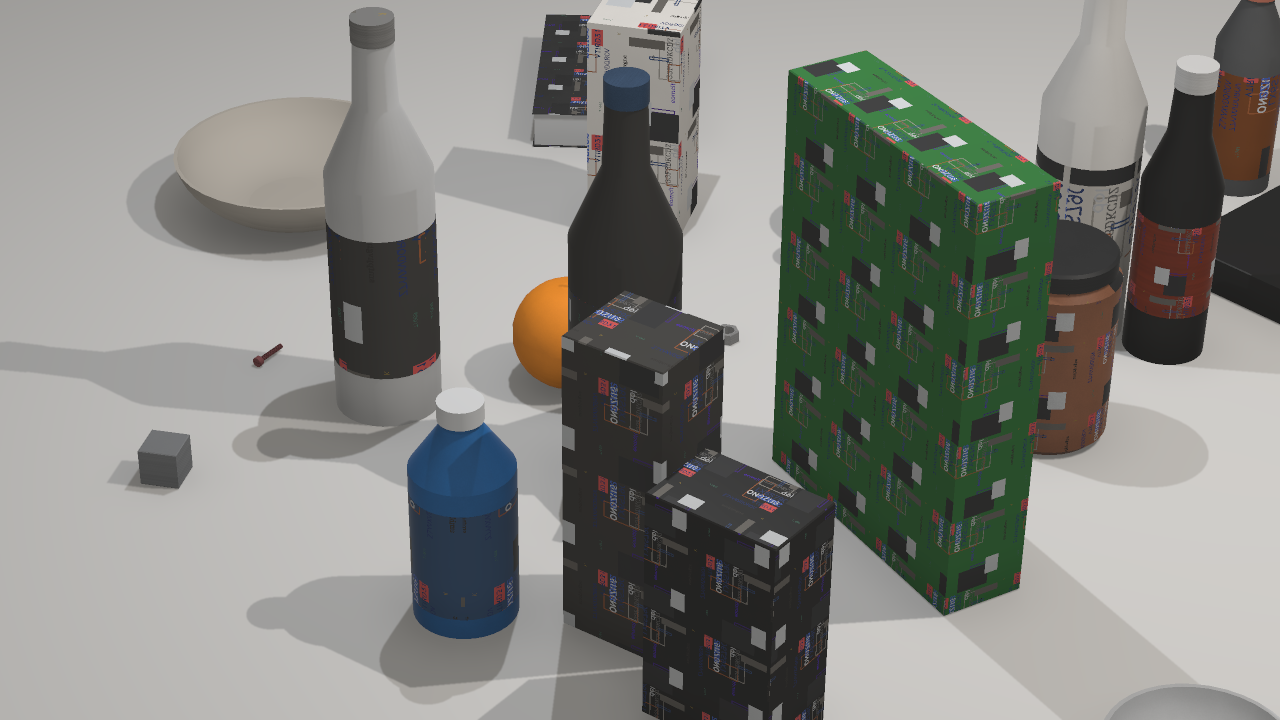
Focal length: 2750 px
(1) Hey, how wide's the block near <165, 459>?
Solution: Probably around 4 centimeters.
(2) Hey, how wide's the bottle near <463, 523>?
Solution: Probably around 7 centimeters.
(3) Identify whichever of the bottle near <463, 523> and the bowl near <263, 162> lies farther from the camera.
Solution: That's the bowl.
